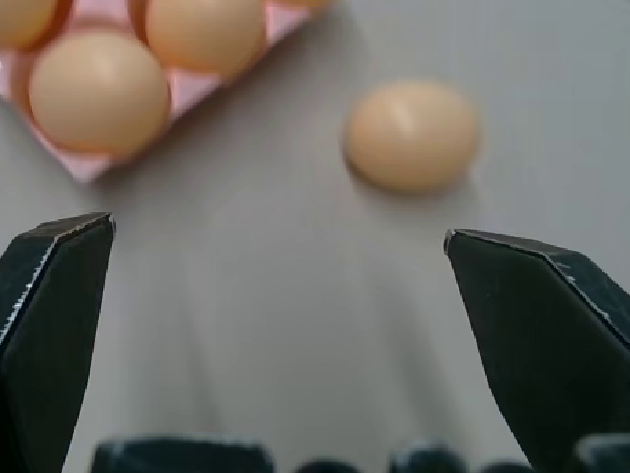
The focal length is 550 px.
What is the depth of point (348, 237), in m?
0.192
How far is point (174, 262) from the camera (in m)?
0.180
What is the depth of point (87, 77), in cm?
15.8
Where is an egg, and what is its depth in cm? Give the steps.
Position in the image: (414, 135)
Opposite edges: (343, 137), (480, 137)
Apparent size = 480 - 343 = 137 px
True size ≈ 4.6 cm
Distance from the camera = focal length × true size / apparent size = 550 × 4.6 / 137 = 18.5 cm
